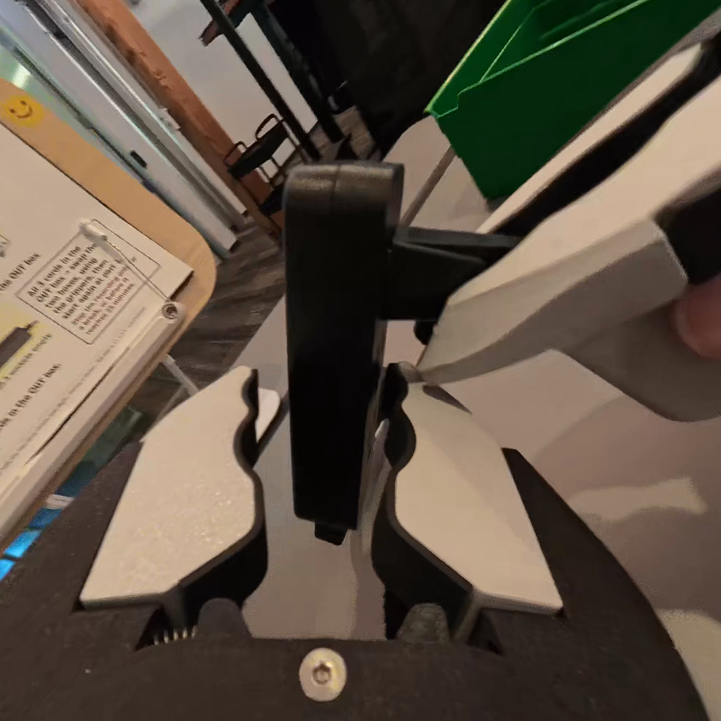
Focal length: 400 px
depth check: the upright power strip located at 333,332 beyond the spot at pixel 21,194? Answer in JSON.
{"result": false}
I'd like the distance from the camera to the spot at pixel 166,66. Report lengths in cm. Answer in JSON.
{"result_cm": 246}
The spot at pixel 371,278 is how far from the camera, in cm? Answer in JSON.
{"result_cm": 9}
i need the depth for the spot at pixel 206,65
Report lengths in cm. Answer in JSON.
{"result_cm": 449}
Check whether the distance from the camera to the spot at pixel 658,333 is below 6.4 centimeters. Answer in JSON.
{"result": false}
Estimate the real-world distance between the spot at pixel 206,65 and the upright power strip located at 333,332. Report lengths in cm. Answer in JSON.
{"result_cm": 566}
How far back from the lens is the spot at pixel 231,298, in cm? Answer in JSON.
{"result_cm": 323}
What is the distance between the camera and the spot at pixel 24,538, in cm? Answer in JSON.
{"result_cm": 247}
